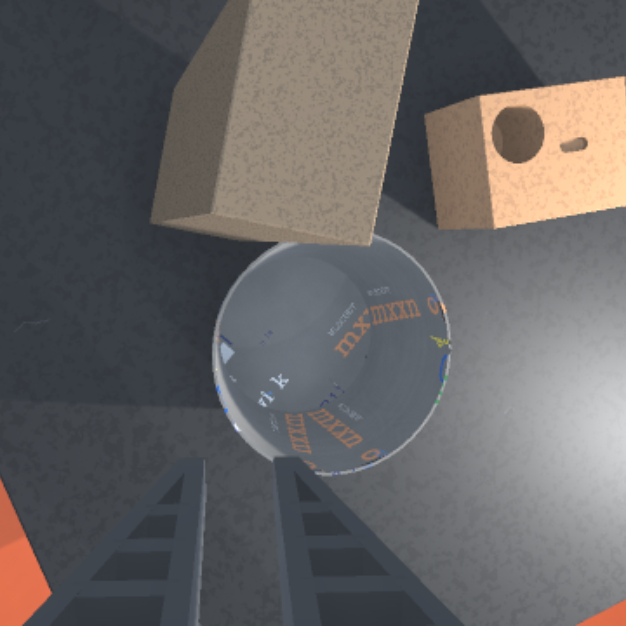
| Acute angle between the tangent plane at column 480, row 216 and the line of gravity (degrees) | 0 deg |
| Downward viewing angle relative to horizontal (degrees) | 72 deg |
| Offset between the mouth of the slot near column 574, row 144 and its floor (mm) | 4 millimeters |
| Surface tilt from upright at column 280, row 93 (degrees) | 90 deg |
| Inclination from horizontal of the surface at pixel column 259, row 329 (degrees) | 0 deg |
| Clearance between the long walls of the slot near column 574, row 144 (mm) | 8 millimeters |
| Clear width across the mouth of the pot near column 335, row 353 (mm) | 142 millimeters |
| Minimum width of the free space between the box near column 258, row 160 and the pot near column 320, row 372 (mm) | 4 millimeters |
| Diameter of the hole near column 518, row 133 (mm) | 36 millimeters |
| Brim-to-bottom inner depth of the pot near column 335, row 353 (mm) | 85 millimeters |
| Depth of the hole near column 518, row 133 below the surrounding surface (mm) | 49 millimeters |
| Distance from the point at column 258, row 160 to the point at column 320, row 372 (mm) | 293 millimeters |
